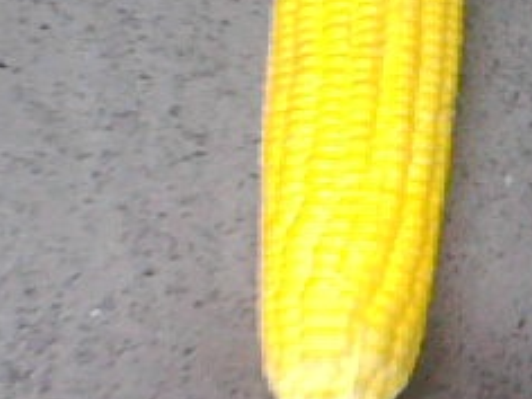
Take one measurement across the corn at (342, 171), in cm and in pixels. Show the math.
Actual size ≈ 4.6 cm
Opposite edges: (263, 164), (445, 181)
Apparent size = √((445 − 263)² + (181 − 164)²) = 183 px
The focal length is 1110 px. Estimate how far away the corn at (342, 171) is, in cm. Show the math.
Distance = focal length × actual size / apparent size = 1110 × 4.6 / 183 = 27.9 cm
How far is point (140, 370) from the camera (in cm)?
29.5
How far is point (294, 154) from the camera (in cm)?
27.6
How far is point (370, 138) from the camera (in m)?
0.27
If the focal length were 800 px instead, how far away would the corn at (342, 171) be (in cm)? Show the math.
Distance = focal length × actual size / apparent size = 800 × 4.6 / 183 = 20.1 cm
